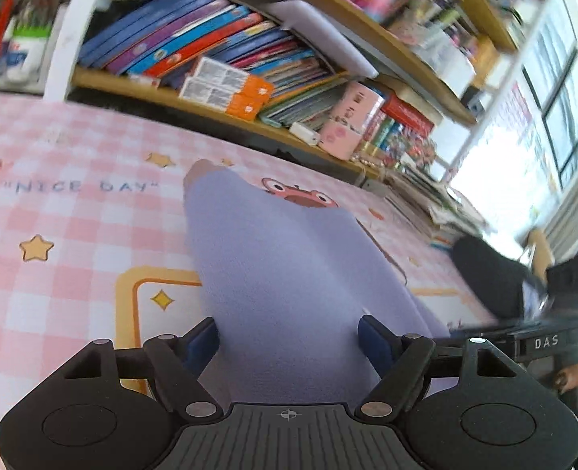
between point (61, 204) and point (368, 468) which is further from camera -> Point (61, 204).
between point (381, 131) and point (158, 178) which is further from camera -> Point (381, 131).
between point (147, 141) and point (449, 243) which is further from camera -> Point (449, 243).
